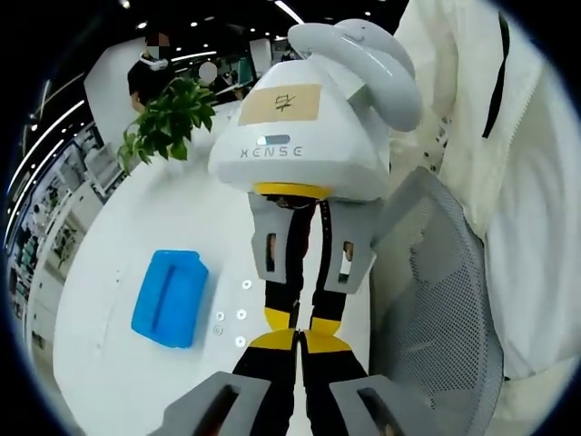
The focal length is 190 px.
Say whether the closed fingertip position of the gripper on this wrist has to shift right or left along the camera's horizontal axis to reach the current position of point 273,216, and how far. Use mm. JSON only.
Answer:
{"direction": "left", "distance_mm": 21}

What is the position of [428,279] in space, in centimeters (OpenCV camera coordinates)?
(19.2, 6.7, 24.1)

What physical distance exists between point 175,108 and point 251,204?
0.55 m

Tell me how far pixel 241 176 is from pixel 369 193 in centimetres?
4.9

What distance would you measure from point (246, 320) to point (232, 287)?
0.210ft

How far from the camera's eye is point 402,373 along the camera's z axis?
0.20 meters

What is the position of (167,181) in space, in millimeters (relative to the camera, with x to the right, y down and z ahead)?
(-488, -198, 556)

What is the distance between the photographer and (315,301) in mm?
125

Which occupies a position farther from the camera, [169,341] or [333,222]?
[169,341]

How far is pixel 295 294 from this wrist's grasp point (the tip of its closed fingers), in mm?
24

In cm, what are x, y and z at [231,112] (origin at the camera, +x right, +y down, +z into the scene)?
(-45.2, -80.2, 100.4)

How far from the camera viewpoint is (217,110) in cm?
114.0

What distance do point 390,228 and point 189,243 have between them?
41.3cm

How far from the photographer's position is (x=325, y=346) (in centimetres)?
8.4

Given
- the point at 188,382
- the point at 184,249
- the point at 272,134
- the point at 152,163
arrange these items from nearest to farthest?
the point at 272,134, the point at 188,382, the point at 184,249, the point at 152,163

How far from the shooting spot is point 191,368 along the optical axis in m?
0.22

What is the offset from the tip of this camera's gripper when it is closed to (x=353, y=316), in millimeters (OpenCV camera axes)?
(75, 63, 148)

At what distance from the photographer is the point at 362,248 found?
11.2 cm

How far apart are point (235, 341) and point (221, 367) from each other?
0.05 m

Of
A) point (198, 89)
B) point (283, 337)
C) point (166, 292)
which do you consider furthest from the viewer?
point (198, 89)

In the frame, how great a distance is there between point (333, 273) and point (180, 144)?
60.2 cm

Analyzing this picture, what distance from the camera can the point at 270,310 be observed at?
133 millimetres

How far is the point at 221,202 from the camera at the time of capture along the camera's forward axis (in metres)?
0.44

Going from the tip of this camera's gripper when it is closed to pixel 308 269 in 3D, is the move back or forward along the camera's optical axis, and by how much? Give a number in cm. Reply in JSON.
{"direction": "forward", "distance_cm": 20.3}

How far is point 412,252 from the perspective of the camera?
0.913 ft

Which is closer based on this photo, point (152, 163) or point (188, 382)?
point (188, 382)

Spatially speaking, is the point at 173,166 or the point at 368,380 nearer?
the point at 368,380
